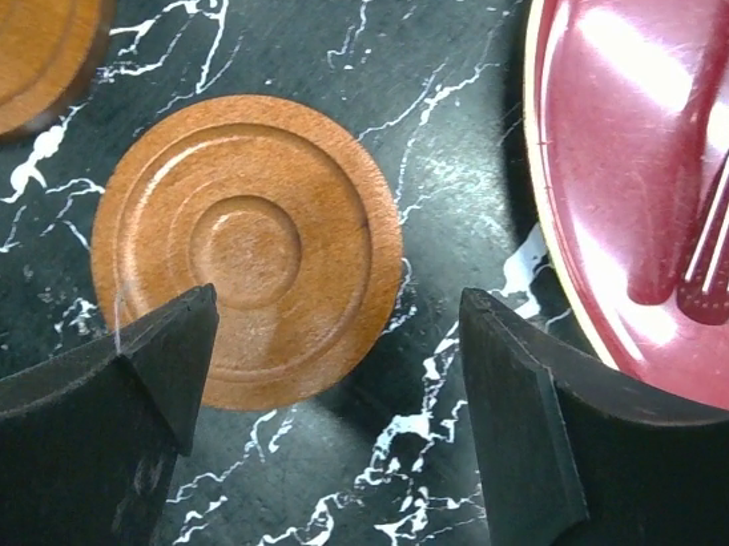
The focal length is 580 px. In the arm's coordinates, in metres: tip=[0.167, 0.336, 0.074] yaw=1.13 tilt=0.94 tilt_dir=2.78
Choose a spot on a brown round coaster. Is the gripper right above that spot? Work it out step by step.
Brown round coaster: pixel (246, 206)
Where the gripper would land: (353, 293)
Gap right in the picture ≈ -0.038 m
Gap up in the picture ≈ 0.031 m
Picture right, in the arm's axes = (cos(yaw), sin(yaw)) = (cos(1.13), sin(1.13)) = (0.427, 0.904)
Picture up, in the arm's axes = (-sin(yaw), cos(yaw)) = (-0.904, 0.427)
Move = gap right × picture right + gap up × picture up = -0.038 × (0.427, 0.904) + 0.031 × (-0.904, 0.427) = (-0.044, -0.021) m
Target = tip + move = (0.167, 0.336) + (-0.044, -0.021) = (0.123, 0.315) m
Length of the move = √((-0.044)² + (-0.021)²) = 0.049 m
Lined up (within 0.02 m)? 0.049 ≥ 0.02, so no
